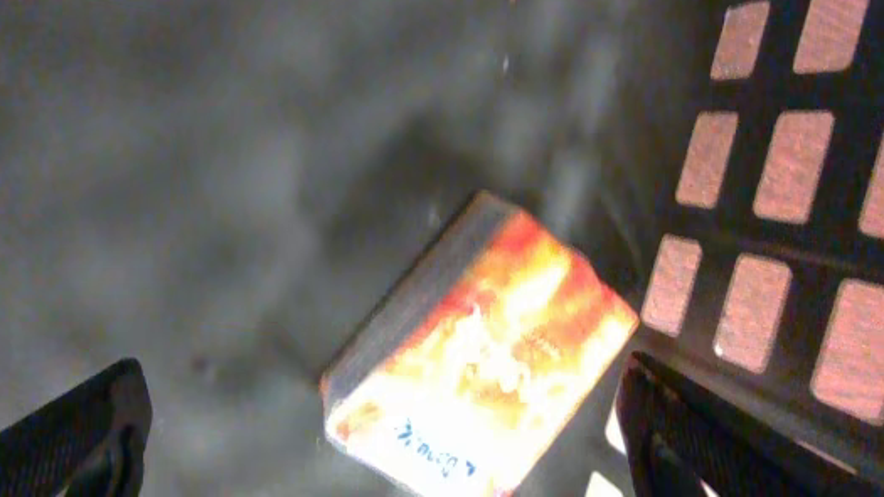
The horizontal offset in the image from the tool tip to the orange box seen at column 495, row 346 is 1.1 inches right.
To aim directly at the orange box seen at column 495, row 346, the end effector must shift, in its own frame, down.
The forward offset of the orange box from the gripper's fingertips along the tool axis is 1.4 inches.
